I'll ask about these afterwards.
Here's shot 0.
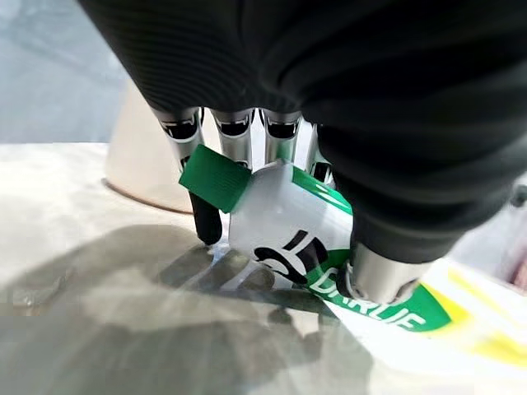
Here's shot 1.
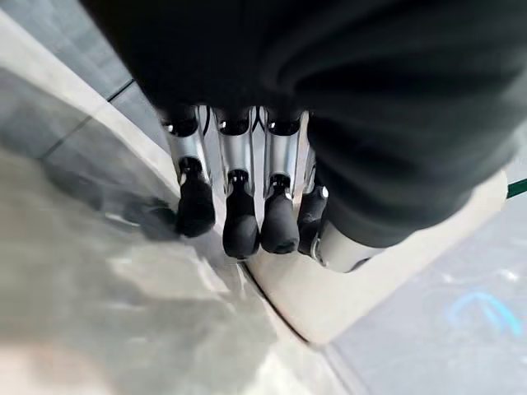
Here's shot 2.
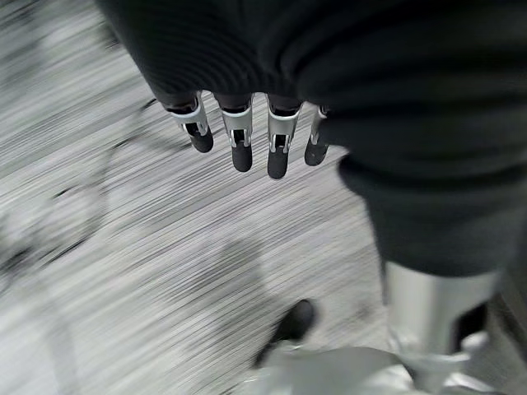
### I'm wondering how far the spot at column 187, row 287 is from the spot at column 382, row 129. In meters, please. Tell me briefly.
It's about 0.591 metres.

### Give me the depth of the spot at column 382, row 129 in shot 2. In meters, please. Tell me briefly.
0.067 metres.

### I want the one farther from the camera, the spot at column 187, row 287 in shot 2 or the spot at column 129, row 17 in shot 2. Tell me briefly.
The spot at column 187, row 287 in shot 2 is deeper.

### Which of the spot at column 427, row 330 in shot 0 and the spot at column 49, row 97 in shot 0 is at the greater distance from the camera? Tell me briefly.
I think the spot at column 49, row 97 in shot 0.

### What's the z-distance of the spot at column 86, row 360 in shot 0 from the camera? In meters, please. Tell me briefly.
I'd estimate 0.073 metres.

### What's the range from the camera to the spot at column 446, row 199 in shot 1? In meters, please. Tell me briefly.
Roughly 0.065 metres.

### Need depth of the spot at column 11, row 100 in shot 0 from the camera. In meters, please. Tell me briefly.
The camera is 0.363 metres from the spot at column 11, row 100 in shot 0.

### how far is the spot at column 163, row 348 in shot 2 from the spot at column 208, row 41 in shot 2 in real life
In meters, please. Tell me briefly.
They're about 0.631 metres apart.

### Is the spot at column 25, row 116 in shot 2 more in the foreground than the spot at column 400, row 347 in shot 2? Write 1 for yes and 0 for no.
0

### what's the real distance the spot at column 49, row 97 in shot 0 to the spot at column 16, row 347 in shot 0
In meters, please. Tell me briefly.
Roughly 0.447 metres in a straight line.

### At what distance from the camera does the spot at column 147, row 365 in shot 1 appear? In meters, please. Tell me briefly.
Close to 0.068 metres.

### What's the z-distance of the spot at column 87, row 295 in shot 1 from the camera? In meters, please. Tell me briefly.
Around 0.068 metres.

